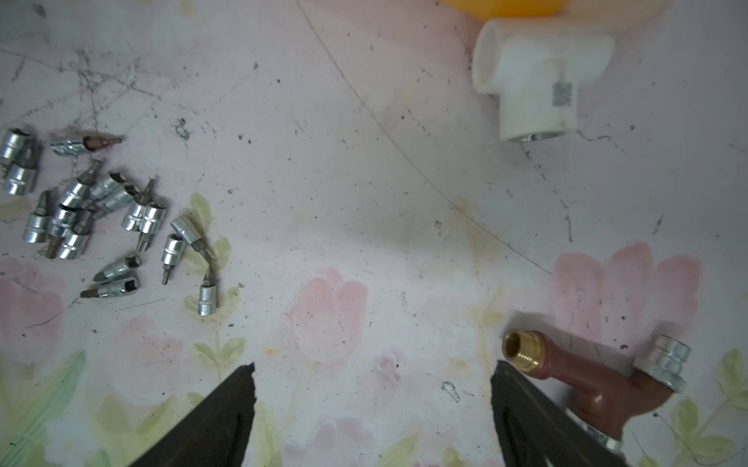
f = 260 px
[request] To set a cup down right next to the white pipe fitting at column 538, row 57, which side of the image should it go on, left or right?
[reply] Right
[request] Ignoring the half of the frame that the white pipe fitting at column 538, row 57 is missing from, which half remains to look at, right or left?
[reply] Right
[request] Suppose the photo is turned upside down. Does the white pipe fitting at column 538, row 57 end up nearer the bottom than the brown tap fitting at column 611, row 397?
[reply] Yes
